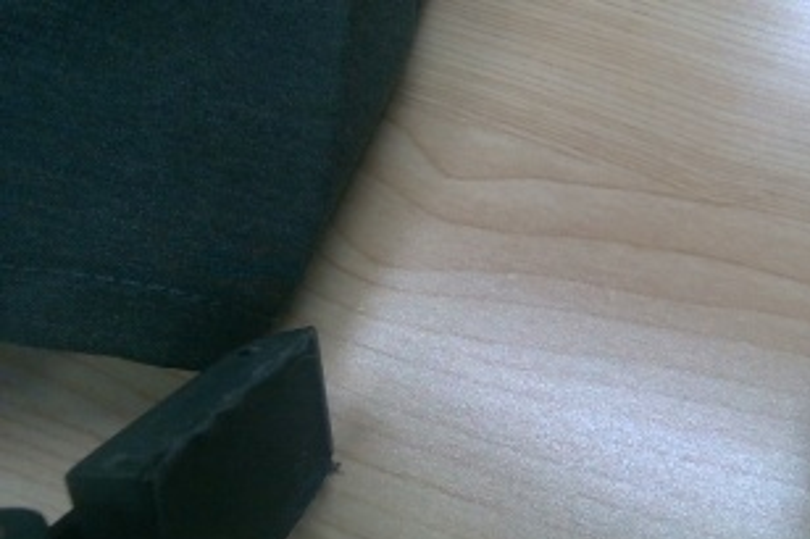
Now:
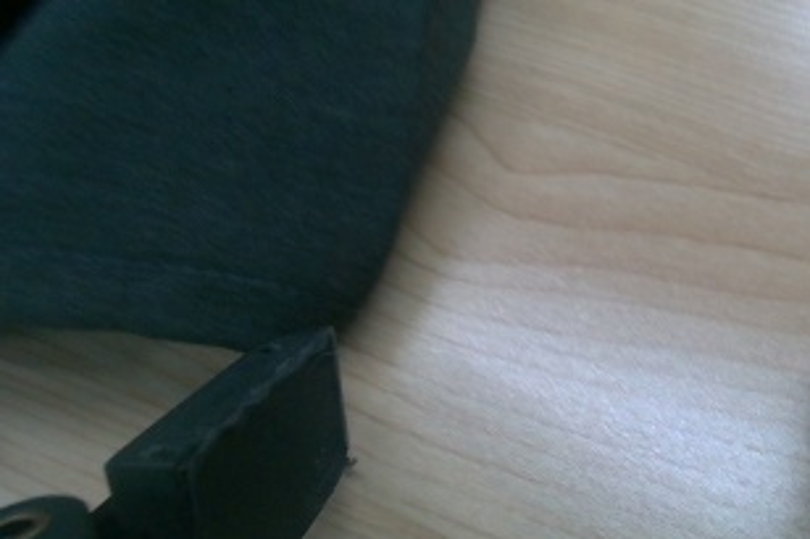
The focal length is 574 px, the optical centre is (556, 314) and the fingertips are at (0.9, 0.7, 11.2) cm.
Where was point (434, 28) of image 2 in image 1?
[363, 30]
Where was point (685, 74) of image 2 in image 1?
[627, 81]
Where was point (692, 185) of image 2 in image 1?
[632, 190]
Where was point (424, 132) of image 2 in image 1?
[351, 135]
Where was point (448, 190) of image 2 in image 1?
[381, 196]
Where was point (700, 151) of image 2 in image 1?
[642, 156]
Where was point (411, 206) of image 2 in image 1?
[341, 211]
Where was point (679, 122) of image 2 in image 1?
[621, 128]
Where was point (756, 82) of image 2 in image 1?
[699, 89]
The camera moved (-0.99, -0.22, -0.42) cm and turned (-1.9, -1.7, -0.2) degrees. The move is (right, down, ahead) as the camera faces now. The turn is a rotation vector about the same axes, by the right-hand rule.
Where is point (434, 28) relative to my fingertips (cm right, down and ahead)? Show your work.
Same point in image 1: (363, 30)
Lens distortion: small
Without the rotation = (363, 30) rotated by (1.9, 1.7, 0.2) degrees = (380, 8)
Shift in x = 380 - 434 = -54 px
Pixels from centre = 380 - 556 = -176 px
Depth = (focal length · move right - pixels from centre · move ahead) / shift = (574 · (-0.99) - (-176) · (-0.42)) / (-54) = (-568.26 - 73.92) / (-54) = -642.18 / (-54) = 11.9 cm
Right of the camera = (x - centre x) · depth / focal length = (434 - 556) · 11.9 / 574 = -2.5 cm
Down from the camera = (y - centre y) · depth / focal length = (28 - 314) · 11.9 / 574 = -5.9 cm
Offset = (right, down, depth) - fingertips = (-2.5, -5.9, 11.9) - (0.9, 0.7, 11.2) = (-3.4, -6.6, 0.7) cm
Between the fingers? no
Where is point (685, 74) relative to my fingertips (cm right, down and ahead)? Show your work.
Same point in image 1: (627, 81)
Lens distortion: small
Without the rotation = (627, 81) rotated by (1.9, 1.7, 0.2) degrees = (646, 58)
Shift in x = 646 - 685 = -39 px
Pixels from centre = 646 - 556 = 90 px
Depth = (focal length · move right - pixels from centre · move ahead) / shift = (574 · (-0.99) - 90 · (-0.42)) / (-39) = (-568.26 - (-37.8)) / (-39) = -530.46 / (-39) = 13.6 cm
Right of the camera = (x - centre x) · depth / focal length = (685 - 556) · 13.6 / 574 = 3.1 cm
Down from the camera = (y - centre y) · depth / focal length = (74 - 314) · 13.6 / 574 = -5.7 cm
Offset = (right, down, depth) - fingertips = (3.1, -5.7, 13.6) - (0.9, 0.7, 11.2) = (2.2, -6.4, 2.4) cm
Between the fingers? no
